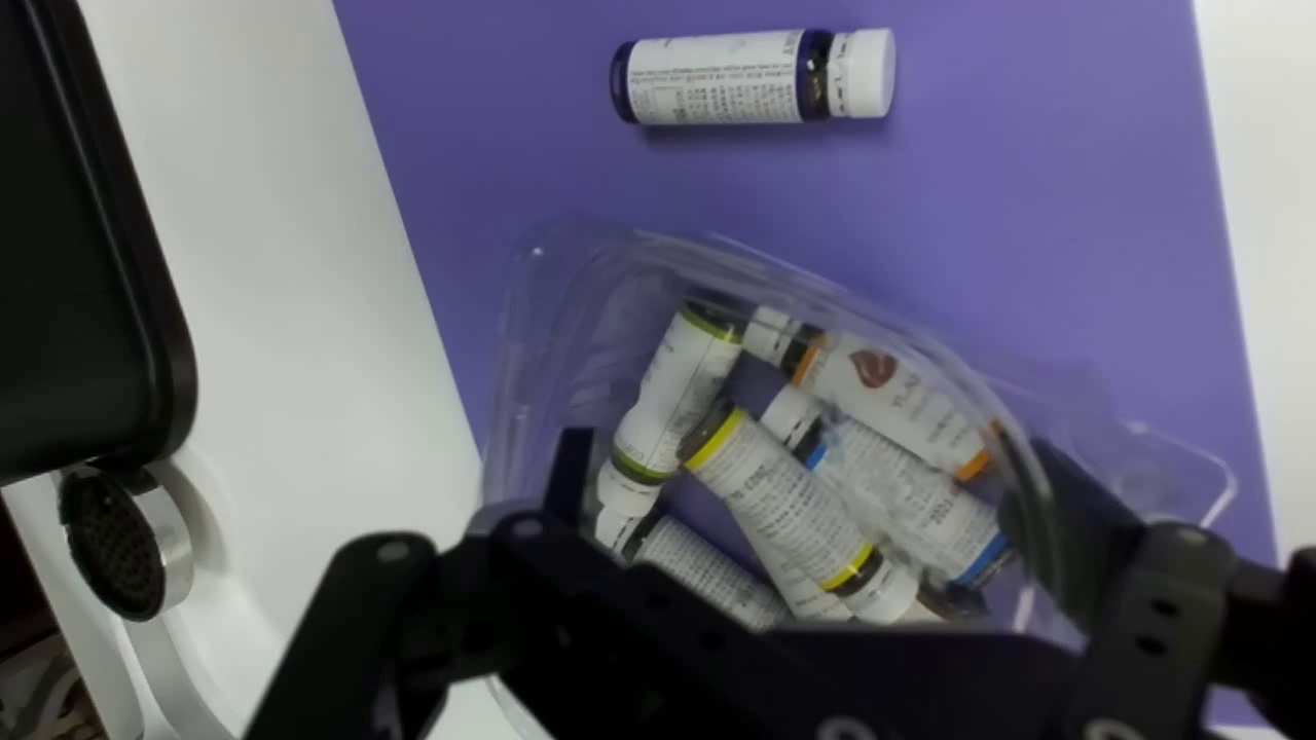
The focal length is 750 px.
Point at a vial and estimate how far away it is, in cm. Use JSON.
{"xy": [907, 502], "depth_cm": 21.6}
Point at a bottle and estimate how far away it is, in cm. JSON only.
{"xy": [797, 75], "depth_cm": 19.9}
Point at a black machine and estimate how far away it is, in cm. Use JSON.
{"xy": [623, 661], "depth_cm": 8.7}
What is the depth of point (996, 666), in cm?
9.0
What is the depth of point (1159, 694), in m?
0.076
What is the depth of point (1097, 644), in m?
0.085
